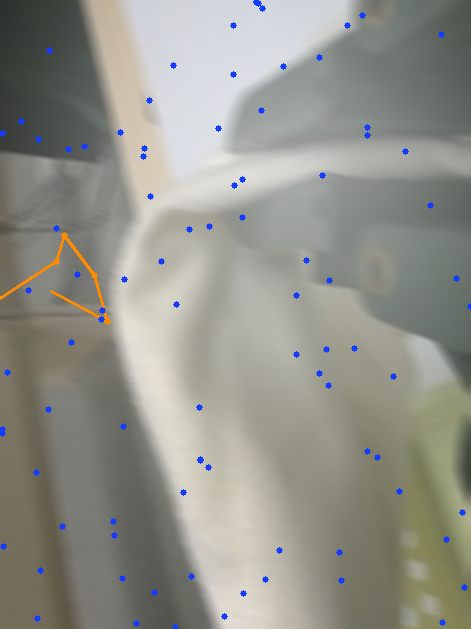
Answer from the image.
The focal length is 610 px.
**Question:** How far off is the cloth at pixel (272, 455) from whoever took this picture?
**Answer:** ~0.11 metres

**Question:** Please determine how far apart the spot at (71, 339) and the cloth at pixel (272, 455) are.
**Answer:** ~1.97 metres

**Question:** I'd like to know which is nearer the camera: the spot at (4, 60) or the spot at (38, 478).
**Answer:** the spot at (4, 60)

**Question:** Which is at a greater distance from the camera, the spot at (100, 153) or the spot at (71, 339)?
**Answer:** the spot at (71, 339)

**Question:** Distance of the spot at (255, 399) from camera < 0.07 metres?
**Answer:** no

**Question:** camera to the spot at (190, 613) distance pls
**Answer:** ~1.82 metres

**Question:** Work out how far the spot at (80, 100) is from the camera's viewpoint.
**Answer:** ~1.55 metres

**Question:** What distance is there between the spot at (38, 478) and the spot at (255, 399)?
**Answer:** ~1.66 metres

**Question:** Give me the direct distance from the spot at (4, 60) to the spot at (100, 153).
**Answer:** ~0.39 metres

